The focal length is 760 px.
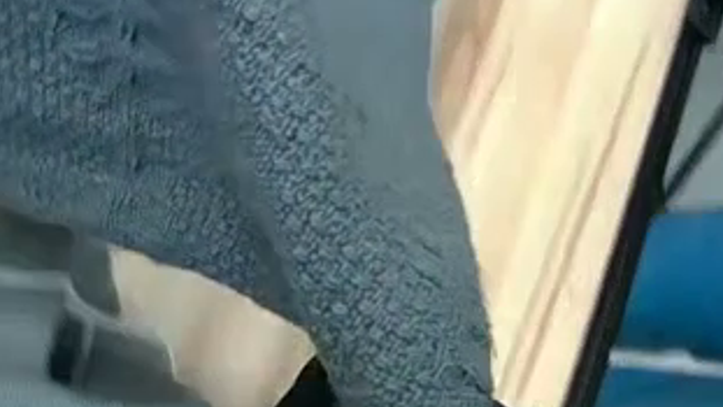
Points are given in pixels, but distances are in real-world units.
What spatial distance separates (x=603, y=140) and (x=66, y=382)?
23.0cm

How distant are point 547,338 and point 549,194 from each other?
0.055 metres

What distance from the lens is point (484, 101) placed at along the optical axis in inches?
10.54

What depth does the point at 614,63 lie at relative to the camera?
310 mm

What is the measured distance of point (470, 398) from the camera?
0.077 metres

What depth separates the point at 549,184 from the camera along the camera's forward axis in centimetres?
28.9

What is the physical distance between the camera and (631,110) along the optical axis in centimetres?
31.7

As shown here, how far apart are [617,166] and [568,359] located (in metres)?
0.080

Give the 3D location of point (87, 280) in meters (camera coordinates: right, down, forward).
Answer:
(-0.062, 0.017, 0.164)

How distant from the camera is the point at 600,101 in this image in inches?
12.05

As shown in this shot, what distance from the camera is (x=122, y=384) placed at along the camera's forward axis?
0.152 meters

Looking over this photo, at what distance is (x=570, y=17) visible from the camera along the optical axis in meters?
0.294

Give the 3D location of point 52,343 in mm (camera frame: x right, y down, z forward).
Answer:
(-59, 26, 138)

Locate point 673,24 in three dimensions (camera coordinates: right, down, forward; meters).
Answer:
(0.131, -0.076, 0.333)

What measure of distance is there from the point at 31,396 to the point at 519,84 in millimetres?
203

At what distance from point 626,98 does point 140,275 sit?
213mm

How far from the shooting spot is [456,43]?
0.260 m
